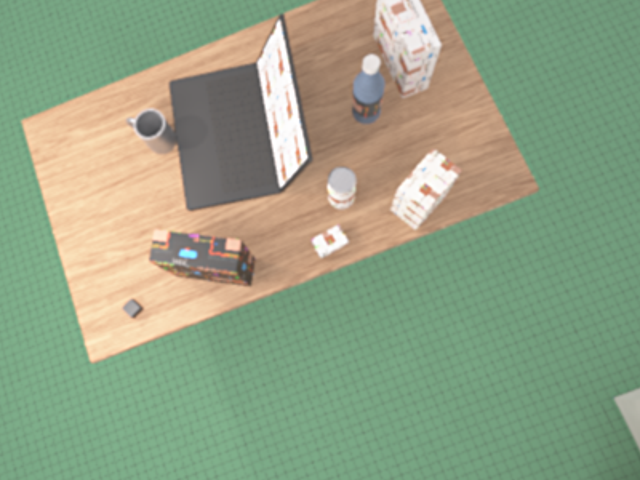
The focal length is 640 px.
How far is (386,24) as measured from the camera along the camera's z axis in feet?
4.213

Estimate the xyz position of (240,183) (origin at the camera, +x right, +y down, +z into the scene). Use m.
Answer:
(-0.169, -0.121, 1.352)

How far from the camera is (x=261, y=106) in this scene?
1.385 meters

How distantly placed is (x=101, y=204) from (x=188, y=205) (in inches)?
7.84

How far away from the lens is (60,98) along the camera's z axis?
7.781ft

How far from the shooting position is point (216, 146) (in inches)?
53.92

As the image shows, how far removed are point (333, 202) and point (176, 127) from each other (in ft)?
1.279

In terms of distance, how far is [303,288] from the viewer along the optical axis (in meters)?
2.208

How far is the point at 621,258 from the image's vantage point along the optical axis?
220.0 centimetres

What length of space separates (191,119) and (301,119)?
0.318 metres

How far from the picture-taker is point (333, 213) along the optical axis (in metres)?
1.347

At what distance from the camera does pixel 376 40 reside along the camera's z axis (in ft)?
4.622

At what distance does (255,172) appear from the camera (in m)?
1.357

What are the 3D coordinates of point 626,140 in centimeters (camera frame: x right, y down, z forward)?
(102.3, -33.9, 227.4)

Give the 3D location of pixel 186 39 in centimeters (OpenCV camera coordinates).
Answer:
(-51.4, -77.5, 240.1)

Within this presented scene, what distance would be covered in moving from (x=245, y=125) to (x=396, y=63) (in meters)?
0.340

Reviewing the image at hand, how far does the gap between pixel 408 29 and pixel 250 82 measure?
1.220 feet
